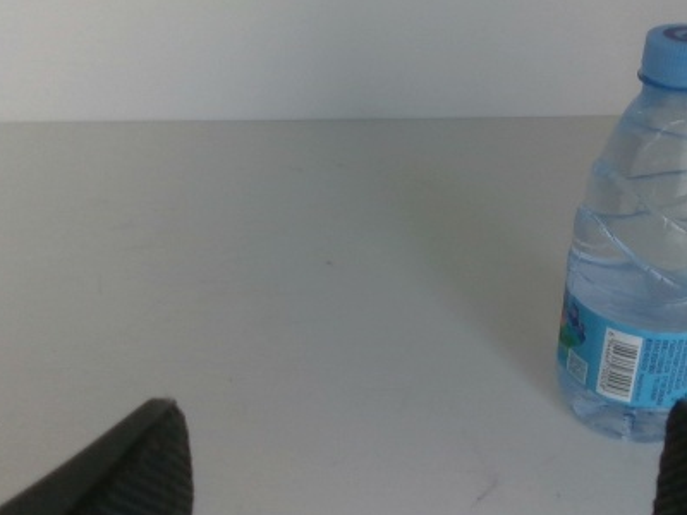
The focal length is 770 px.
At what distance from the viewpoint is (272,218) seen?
50.2 centimetres

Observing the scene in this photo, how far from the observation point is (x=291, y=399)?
354mm

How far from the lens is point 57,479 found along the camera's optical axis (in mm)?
92

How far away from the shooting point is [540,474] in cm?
30.8

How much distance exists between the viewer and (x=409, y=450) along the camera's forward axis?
0.323 meters

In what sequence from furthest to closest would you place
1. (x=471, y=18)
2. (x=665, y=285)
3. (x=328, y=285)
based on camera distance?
(x=471, y=18)
(x=328, y=285)
(x=665, y=285)

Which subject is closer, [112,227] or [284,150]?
[112,227]

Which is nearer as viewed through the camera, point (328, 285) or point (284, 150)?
point (328, 285)

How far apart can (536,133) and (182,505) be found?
1.777 feet

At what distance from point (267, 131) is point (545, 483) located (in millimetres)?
406

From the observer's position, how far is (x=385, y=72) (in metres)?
0.607

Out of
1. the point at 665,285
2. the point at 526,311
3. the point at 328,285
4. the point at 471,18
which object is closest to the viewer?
the point at 665,285

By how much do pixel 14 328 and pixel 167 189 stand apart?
166mm

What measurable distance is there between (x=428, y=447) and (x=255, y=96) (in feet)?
1.229

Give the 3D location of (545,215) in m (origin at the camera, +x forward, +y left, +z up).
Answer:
(0.495, -0.130, 0.027)

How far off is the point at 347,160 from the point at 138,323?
229 mm

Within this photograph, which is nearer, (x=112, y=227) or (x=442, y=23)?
(x=112, y=227)

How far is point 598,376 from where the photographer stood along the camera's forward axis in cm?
30.2

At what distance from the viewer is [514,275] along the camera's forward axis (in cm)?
43.6

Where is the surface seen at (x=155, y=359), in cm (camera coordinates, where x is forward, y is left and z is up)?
(38.3, 9.1, -5.0)

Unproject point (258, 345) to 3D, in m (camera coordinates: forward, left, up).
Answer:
(0.390, 0.042, -0.044)

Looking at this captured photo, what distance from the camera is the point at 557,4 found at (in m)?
0.574

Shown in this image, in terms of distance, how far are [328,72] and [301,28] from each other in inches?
1.59
